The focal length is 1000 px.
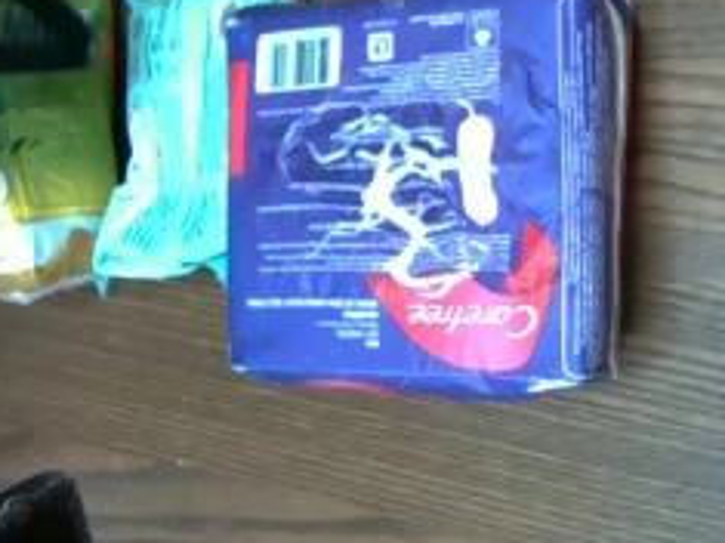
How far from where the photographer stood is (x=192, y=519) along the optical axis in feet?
1.382

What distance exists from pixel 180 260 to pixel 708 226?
0.187m

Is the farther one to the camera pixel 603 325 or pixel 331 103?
pixel 331 103

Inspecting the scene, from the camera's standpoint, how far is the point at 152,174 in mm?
383

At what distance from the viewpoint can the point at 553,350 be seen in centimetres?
27.2

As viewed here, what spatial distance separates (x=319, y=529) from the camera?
1.271 feet

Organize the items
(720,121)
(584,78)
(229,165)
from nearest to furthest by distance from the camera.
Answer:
(584,78)
(720,121)
(229,165)

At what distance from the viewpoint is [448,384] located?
0.966 feet

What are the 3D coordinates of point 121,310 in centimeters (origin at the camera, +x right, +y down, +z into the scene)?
(-9.5, 1.4, 44.1)

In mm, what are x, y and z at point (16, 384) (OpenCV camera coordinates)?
(-144, 46, 475)

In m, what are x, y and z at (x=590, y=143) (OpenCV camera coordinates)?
(0.063, -0.035, 0.271)

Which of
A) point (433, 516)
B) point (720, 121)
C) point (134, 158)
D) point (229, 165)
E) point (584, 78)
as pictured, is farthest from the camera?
point (134, 158)

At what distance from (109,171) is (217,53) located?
63mm

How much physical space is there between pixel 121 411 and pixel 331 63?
19.7cm

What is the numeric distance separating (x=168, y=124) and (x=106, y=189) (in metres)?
0.036

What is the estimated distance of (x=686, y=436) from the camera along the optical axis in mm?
308

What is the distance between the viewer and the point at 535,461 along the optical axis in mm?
338

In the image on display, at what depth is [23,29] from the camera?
1.144ft

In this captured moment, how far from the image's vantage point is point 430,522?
1.185ft

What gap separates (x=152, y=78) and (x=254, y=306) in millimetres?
110

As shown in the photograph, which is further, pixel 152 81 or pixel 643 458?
pixel 152 81

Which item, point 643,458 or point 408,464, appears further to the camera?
point 408,464

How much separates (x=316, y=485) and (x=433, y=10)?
18.6 cm
